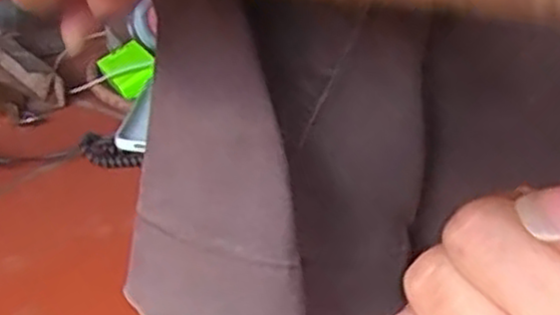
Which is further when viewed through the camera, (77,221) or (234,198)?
(77,221)

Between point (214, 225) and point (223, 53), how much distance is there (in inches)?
2.58

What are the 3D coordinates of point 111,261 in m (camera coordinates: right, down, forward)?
(-0.130, 0.081, 0.585)

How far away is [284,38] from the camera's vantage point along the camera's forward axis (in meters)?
0.28

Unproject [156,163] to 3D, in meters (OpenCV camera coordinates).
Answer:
(-0.049, 0.002, 0.300)

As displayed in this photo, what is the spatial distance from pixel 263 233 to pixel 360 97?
0.07m

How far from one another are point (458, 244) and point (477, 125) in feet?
0.56

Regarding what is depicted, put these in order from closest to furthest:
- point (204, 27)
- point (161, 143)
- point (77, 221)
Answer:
point (204, 27) < point (161, 143) < point (77, 221)

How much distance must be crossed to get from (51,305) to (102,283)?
4.2 cm

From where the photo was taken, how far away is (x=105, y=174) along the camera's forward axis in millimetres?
705

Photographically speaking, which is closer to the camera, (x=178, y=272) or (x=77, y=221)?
(x=178, y=272)

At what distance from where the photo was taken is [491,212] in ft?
0.55

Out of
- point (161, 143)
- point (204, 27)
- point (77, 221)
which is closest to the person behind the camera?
point (204, 27)

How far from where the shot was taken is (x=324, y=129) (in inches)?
12.31

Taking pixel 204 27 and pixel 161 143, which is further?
pixel 161 143

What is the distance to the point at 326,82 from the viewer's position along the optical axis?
29.5 cm

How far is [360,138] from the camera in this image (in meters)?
0.32

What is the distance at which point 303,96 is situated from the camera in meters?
0.30

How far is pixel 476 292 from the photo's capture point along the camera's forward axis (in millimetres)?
171

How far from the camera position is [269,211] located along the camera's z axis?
27.8 cm

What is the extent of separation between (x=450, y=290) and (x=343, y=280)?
19.1 centimetres

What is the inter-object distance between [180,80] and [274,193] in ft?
0.18

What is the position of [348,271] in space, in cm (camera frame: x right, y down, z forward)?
(3.0, 5.1, 36.1)
